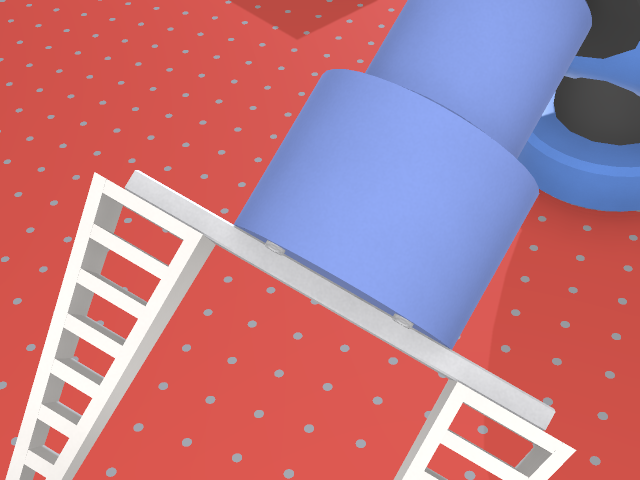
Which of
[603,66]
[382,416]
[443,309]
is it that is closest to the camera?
[443,309]

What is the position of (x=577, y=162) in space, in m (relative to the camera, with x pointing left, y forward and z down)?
(-0.153, 0.535, -0.046)

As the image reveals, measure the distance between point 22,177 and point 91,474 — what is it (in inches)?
9.56

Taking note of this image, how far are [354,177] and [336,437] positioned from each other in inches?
10.38

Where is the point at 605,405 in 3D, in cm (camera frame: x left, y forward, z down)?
(-14.2, 44.9, 8.3)

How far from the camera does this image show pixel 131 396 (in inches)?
18.22

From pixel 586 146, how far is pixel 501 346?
0.146m

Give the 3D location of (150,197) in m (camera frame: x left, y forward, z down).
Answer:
(0.042, 0.225, -0.011)

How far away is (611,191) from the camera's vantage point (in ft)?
1.760

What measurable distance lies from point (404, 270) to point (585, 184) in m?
0.370

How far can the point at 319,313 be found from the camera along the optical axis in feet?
1.639

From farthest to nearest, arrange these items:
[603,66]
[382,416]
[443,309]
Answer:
[603,66]
[382,416]
[443,309]

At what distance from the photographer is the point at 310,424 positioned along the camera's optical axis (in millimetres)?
446

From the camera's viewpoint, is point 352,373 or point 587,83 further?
point 587,83

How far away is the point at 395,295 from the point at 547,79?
0.068 metres

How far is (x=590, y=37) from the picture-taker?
24.4 centimetres

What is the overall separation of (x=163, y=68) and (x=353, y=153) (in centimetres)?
51.2

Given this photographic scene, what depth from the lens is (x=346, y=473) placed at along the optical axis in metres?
0.426

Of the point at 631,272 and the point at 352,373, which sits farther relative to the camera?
the point at 631,272

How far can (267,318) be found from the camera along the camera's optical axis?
0.498 meters

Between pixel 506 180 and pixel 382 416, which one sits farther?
pixel 382 416

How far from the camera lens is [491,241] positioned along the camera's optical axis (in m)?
0.210

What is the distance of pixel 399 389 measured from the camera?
1.510 ft
